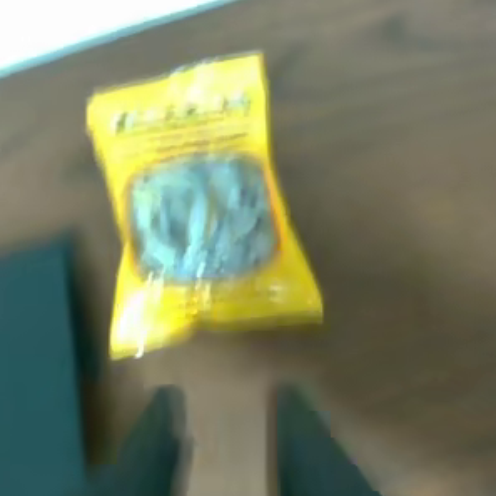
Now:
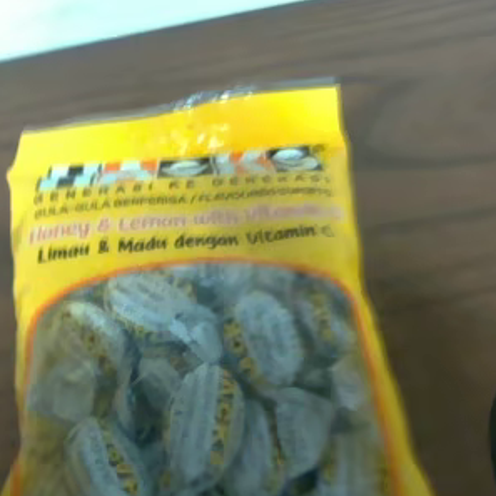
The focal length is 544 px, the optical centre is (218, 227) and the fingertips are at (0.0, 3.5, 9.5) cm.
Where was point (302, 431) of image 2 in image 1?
[242, 221]
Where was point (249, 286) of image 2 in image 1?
[216, 163]
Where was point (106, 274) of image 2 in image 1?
[149, 164]
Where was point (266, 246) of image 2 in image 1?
[223, 145]
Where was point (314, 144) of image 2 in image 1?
[247, 90]
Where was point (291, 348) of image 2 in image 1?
[236, 189]
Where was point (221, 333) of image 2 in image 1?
[204, 186]
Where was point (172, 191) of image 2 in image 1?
[176, 121]
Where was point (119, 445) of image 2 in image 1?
[165, 237]
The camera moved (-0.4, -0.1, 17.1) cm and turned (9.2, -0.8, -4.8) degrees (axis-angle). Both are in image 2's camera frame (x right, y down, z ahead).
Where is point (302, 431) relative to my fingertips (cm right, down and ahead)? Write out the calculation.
Same point in image 1: (242, 221)
Lens distortion: small
With the camera's turn undone = (242, 221) rotated by (-9.2, 0.8, 4.8) degrees = (247, 311)
Disparity in y = 311 - 431 = -120 px
Pixels from centre = 311 - 227 = 84 px
Depth = (focal length * move down - pixels from centre * move ahead) / disparity = (544 * (-0.1) - 84 * 17.1) / (-120) = (-54.4 - 1436.4) / (-120) = -1490.8 / (-120) = 12.4 cm
Right of the camera = (x - centre x) * depth / focal length = (302 - 218) * 12.4 / 544 = 1.9 cm
Down from the camera = (y - centre y) * depth / focal length = (431 - 227) * 12.4 / 544 = 4.6 cm
From the fingertips = (right, down, depth) - fingertips = (1.9, 4.6, 12.4) - (0.0, 3.5, 9.5) = (1.9, 1.1, 2.9) cm
Between the fingers? no
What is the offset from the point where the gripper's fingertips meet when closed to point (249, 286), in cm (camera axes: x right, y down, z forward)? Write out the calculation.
Same point in image 1: (216, 163)
Lens distortion: small
With the camera's turn undone = (216, 163) rotated by (-9.2, 0.8, 4.8) degrees = (225, 251)
Disparity in y = 251 - 286 = -35 px
Pixels from centre = 251 - 227 = 24 px
Depth = (focal length * move down - pixels from centre * move ahead) / disparity = (544 * (-0.1) - 24 * 17.1) / (-35) = (-54.4 - 410.4) / (-35) = -464.8 / (-35) = 13.3 cm
Right of the camera = (x - centre x) * depth / focal length = (249 - 218) * 13.3 / 544 = 0.8 cm
Down from the camera = (y - centre y) * depth / focal length = (286 - 227) * 13.3 / 544 = 1.4 cm
From the fingertips = (right, down, depth) - fingertips = (0.8, 1.4, 13.3) - (0.0, 3.5, 9.5) = (0.8, -2.1, 3.8) cm
Between the fingers? no
